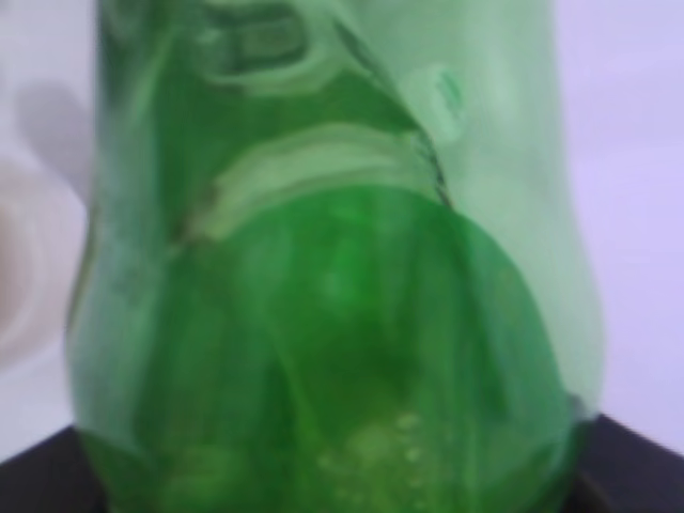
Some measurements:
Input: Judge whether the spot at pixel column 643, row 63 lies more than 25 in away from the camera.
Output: No.
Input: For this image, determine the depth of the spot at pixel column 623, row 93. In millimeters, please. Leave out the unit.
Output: 274
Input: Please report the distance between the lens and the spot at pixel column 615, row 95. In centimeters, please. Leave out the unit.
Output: 27.5
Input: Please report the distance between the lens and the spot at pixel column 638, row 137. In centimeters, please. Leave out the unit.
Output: 26.9
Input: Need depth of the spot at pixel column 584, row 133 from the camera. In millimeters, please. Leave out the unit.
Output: 283
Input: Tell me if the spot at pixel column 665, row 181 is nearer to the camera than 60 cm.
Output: Yes.
